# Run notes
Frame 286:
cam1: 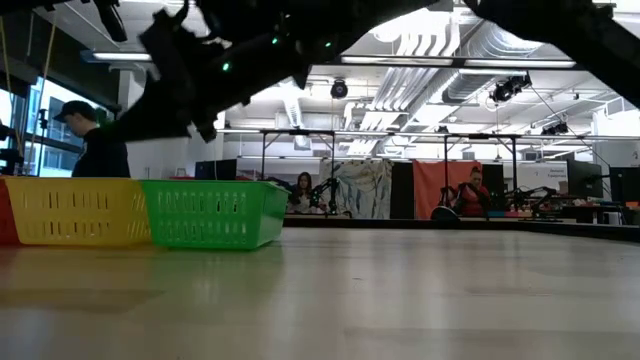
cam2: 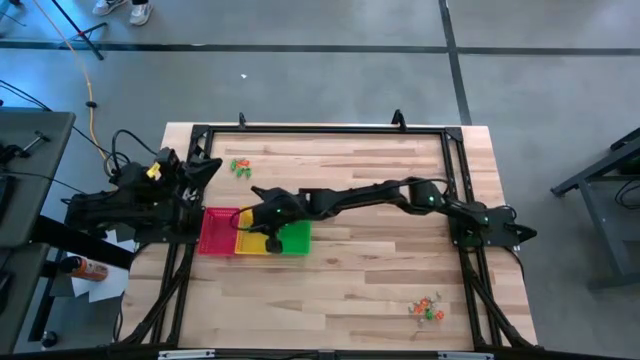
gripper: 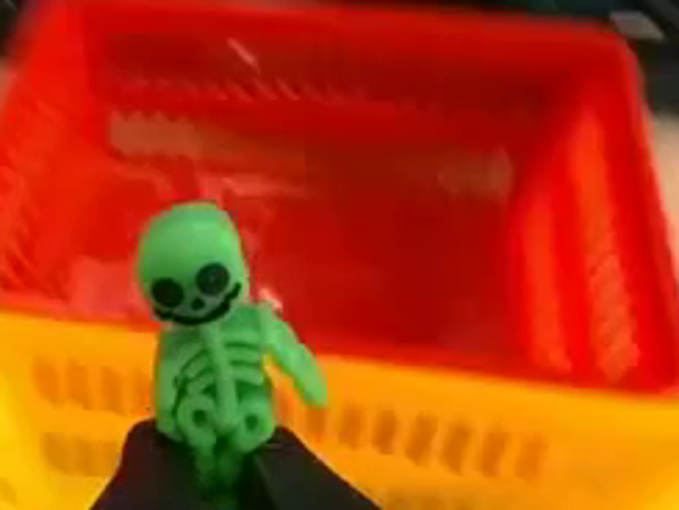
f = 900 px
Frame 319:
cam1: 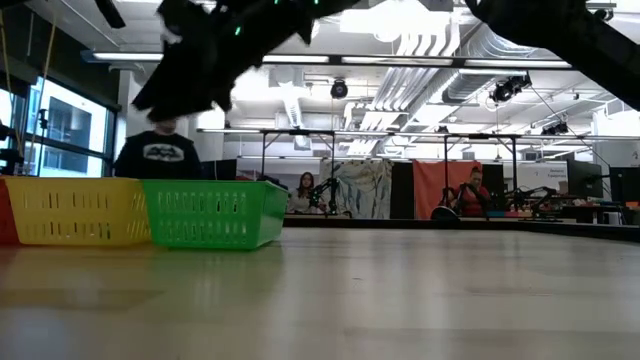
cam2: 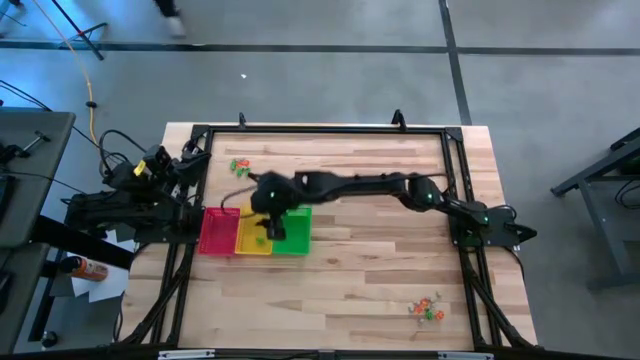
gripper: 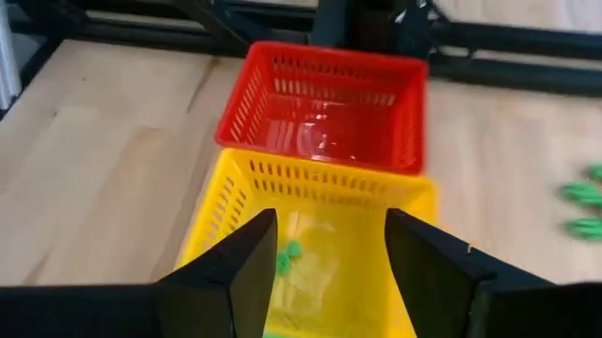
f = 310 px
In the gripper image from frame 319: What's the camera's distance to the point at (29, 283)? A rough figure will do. ~23 cm
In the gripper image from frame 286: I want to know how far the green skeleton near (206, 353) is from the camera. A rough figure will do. ~10 cm
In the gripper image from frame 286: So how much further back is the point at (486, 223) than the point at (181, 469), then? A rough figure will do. ~18 cm
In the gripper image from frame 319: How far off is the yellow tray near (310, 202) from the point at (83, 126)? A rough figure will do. ~24 cm
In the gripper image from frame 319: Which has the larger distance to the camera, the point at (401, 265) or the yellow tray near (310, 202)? the yellow tray near (310, 202)
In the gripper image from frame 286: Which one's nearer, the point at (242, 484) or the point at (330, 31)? the point at (242, 484)
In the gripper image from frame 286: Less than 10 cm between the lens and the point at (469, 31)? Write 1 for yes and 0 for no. 0
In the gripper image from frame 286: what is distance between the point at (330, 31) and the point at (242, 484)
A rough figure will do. ~17 cm
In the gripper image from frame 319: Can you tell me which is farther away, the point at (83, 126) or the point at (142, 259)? the point at (83, 126)
